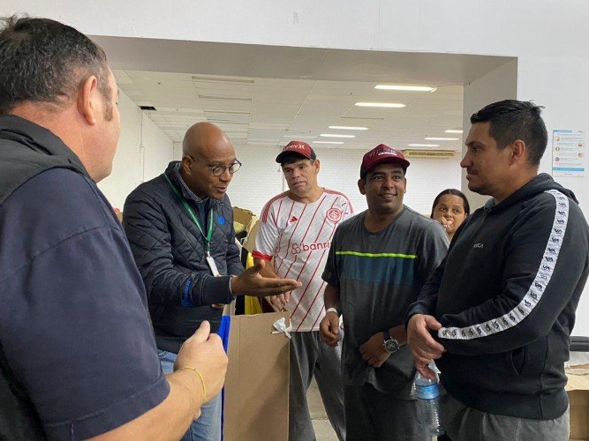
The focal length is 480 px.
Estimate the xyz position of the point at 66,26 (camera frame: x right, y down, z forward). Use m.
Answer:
(-0.35, -0.30, 0.75)

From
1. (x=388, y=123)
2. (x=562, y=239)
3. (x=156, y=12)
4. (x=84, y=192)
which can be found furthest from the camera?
(x=388, y=123)

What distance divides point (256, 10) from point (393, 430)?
2372 millimetres

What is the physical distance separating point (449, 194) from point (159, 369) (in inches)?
117

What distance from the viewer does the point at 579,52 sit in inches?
118

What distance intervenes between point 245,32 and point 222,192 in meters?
1.48

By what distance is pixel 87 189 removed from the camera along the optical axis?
0.63m

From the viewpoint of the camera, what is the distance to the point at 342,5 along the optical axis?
9.41 ft

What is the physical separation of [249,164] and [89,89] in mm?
14787

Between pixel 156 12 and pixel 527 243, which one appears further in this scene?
pixel 156 12

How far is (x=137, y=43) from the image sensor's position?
9.43 ft

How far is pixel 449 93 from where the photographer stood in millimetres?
7067

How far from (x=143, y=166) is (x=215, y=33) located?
750 centimetres

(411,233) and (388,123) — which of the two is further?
(388,123)

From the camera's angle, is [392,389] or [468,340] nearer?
[468,340]

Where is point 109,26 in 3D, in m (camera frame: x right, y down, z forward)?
(-1.06, -1.12, 2.77)

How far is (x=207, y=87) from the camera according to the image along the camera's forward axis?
7.15 metres

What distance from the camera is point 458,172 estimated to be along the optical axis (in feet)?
54.7

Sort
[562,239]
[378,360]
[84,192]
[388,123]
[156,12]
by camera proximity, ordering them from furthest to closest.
[388,123], [156,12], [378,360], [562,239], [84,192]

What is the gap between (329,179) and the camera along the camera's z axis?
1586cm

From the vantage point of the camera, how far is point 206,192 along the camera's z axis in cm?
175

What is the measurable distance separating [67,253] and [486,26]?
3039mm

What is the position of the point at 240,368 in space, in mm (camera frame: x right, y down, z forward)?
(-239, 657, 2132)
